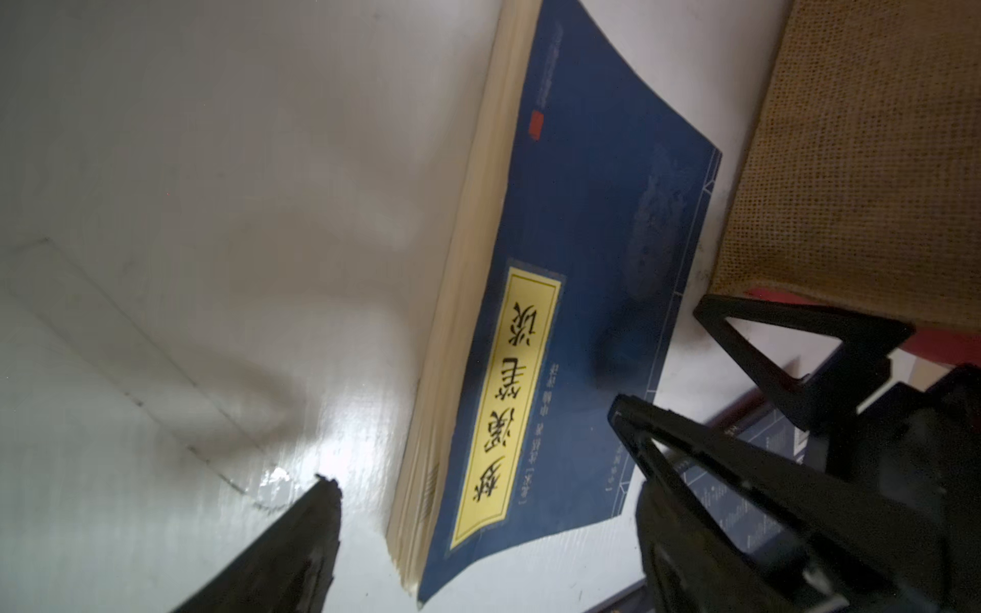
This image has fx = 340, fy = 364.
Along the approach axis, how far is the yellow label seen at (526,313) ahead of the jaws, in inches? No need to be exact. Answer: Approximately 2 in.
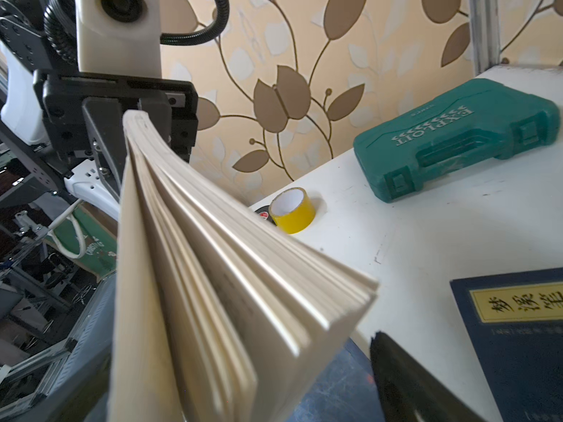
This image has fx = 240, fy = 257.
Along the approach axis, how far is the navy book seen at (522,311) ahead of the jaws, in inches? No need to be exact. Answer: Approximately 4 in.
